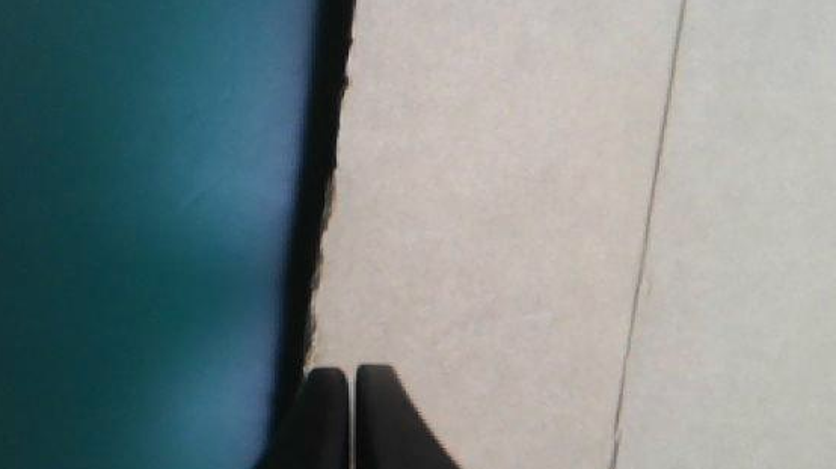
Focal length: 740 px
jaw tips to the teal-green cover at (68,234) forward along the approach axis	6.0 cm
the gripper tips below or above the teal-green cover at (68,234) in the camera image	Below
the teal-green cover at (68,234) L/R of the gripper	Left
